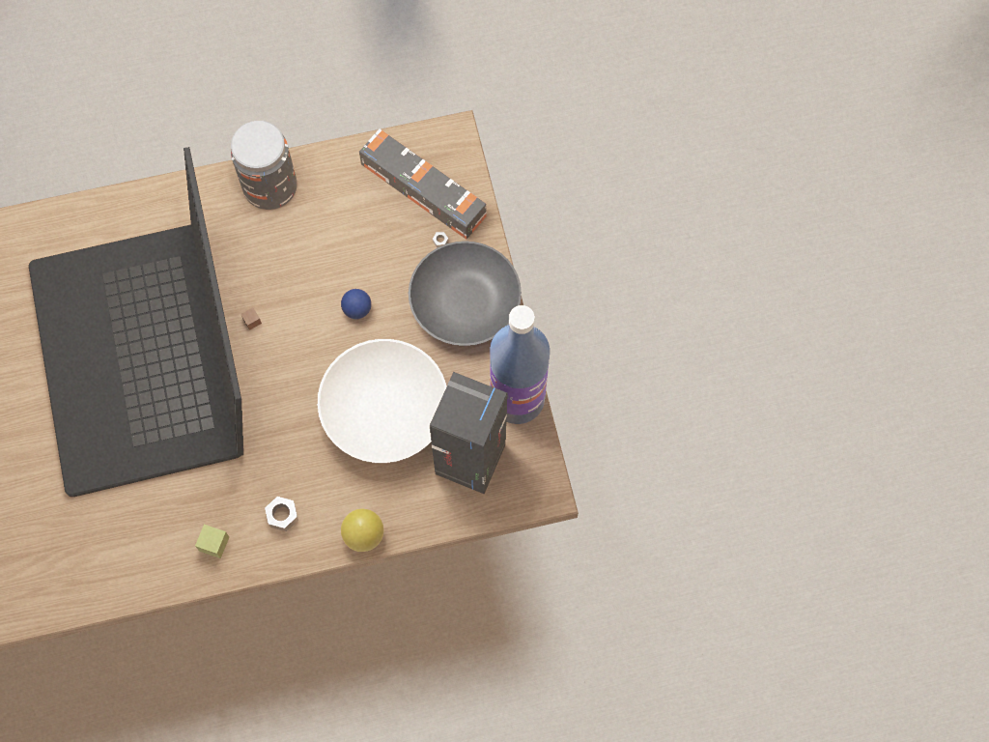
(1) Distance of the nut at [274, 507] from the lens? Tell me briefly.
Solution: Roughly 6.6 ft.
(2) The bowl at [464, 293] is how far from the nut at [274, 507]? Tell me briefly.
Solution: Around 1.3 ft.
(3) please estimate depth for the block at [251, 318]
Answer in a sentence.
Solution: I'd estimate 6.9 ft.
